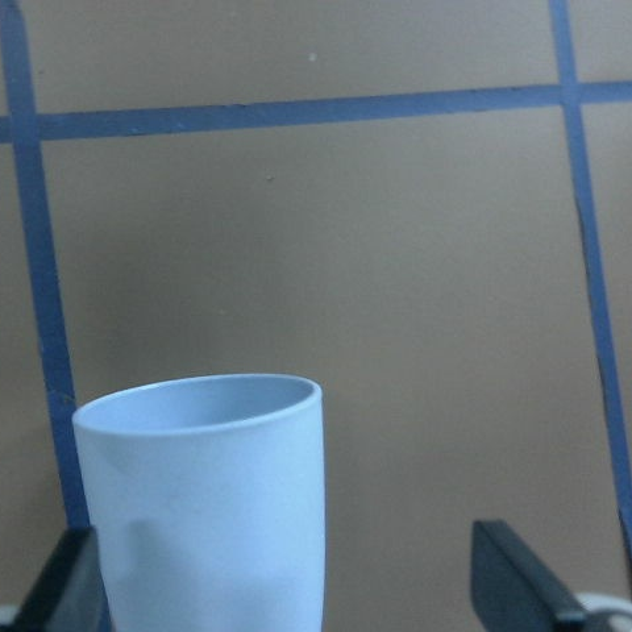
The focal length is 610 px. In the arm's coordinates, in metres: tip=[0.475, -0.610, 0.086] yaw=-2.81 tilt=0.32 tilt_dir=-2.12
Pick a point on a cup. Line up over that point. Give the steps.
Cup: pixel (202, 468)
Spot straight below the gripper: (267, 526)
Gap right in the image ≈ -0.018 m
Gap up in the image ≈ 0.017 m
Image right, in the arm's axes = (cos(yaw), sin(yaw)) = (cos(-2.81), sin(-2.81)) = (-0.946, -0.326)
Image up, in the arm's axes = (-sin(yaw), cos(yaw)) = (0.326, -0.946)
Move = gap right × image right + gap up × image up = -0.018 × (-0.946, -0.326) + 0.017 × (0.326, -0.946) = (0.023, -0.010) m
New position = tip + move = (0.475, -0.610) + (0.023, -0.010) = (0.498, -0.620) m
Length of the move = √(0.023² + (-0.010)²) = 0.025 m
Lined up to begin with (within 0.02 m)? 0.025 ≥ 0.02, so no
